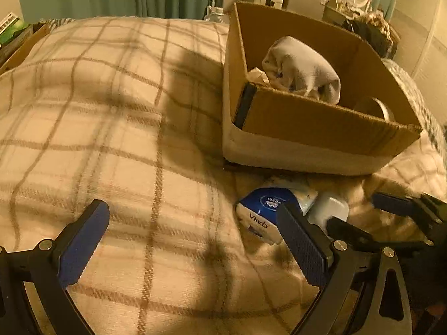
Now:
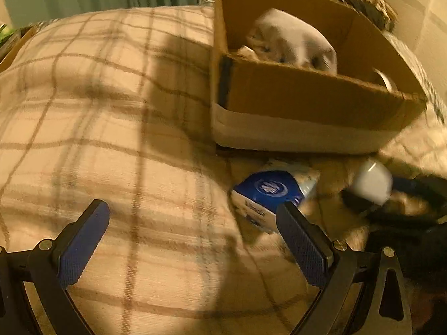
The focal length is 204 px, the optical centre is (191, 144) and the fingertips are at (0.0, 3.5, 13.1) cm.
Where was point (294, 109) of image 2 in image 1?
[300, 133]
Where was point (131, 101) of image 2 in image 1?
[148, 113]
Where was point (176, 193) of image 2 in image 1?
[190, 203]
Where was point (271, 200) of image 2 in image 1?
[273, 214]
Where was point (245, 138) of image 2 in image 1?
[252, 156]
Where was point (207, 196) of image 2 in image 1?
[216, 207]
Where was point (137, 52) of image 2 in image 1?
[154, 64]
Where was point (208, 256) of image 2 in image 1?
[215, 261]
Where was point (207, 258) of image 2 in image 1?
[215, 263]
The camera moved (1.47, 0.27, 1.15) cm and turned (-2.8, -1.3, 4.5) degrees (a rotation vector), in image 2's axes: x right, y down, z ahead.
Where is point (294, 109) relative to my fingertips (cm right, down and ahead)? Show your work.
Same point in image 1: (300, 133)
Lens distortion: too large to triangulate
Estimated depth ≈ 12.1 cm
Right of the camera ≈ 6.8 cm
Down from the camera ≈ -2.3 cm
Offset = (right, down, depth) - fingertips = (6.8, -2.3, 12.1) - (0.0, 3.5, 13.1) = (6.8, -5.8, -1.0) cm
Between the fingers? no
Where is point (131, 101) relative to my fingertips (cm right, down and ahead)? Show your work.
Same point in image 1: (148, 113)
Lens distortion: too large to triangulate
Estimated depth ≈ 16.6 cm
Right of the camera ≈ -5.2 cm
Down from the camera ≈ -3.6 cm
Offset = (right, down, depth) - fingertips = (-5.2, -3.6, 16.6) - (0.0, 3.5, 13.1) = (-5.2, -7.1, 3.5) cm
Between the fingers? no
